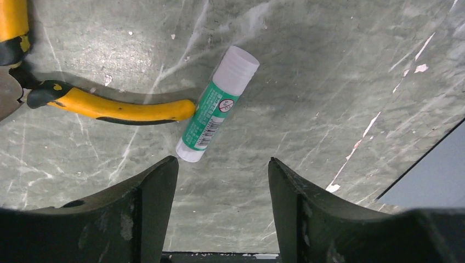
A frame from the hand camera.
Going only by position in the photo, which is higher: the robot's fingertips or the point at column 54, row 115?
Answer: the point at column 54, row 115
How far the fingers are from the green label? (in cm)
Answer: 3.6
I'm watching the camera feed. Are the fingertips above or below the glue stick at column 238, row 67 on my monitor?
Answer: below
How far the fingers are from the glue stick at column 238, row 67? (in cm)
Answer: 5.8
